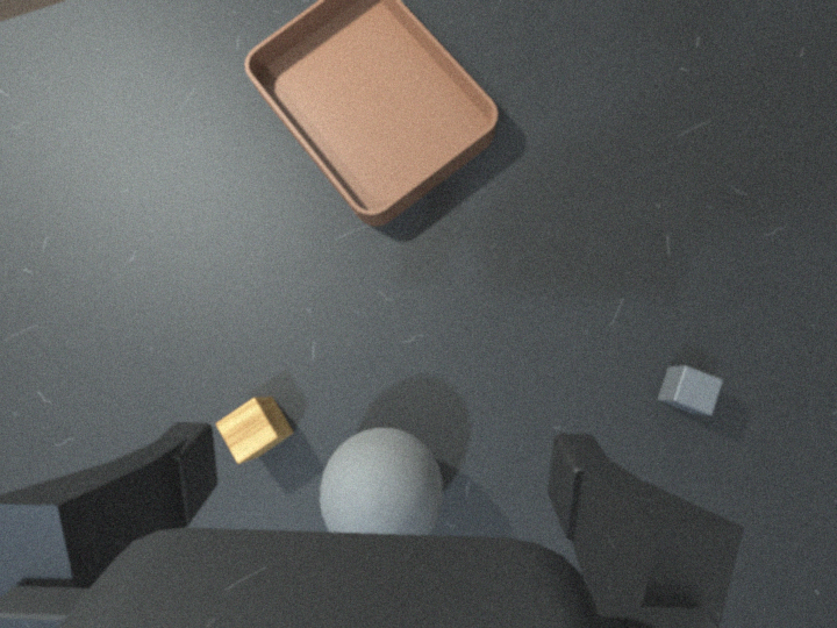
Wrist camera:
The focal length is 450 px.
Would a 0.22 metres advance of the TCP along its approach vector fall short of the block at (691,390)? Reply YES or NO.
NO
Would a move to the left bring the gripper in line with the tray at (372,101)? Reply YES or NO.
YES
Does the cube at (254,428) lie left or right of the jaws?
Left
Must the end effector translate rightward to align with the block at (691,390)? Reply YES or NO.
YES
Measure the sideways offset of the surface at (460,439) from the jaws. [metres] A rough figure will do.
Right by 0.03 metres
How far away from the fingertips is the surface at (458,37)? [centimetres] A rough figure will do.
26 centimetres
